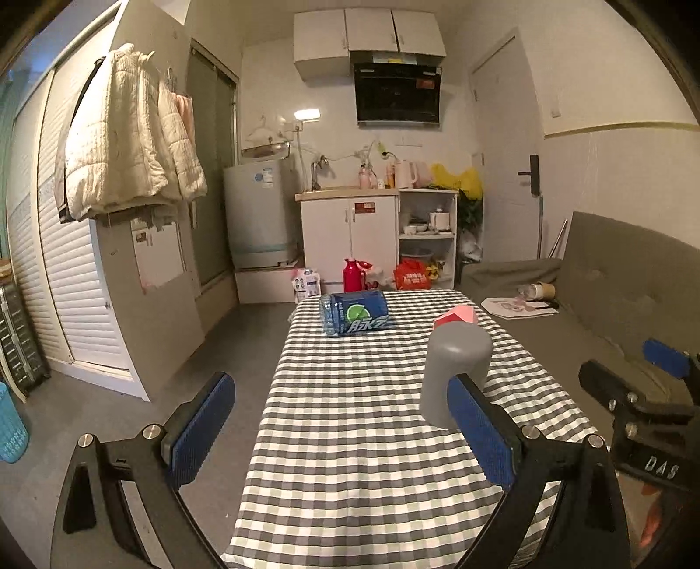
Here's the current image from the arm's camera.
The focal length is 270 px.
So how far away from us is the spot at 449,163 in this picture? About 203.6 cm.
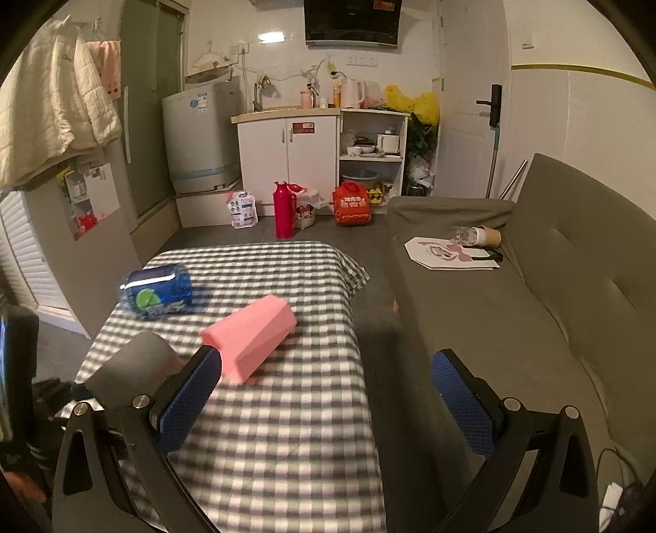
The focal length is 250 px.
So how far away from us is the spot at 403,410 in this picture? About 66.2 cm.
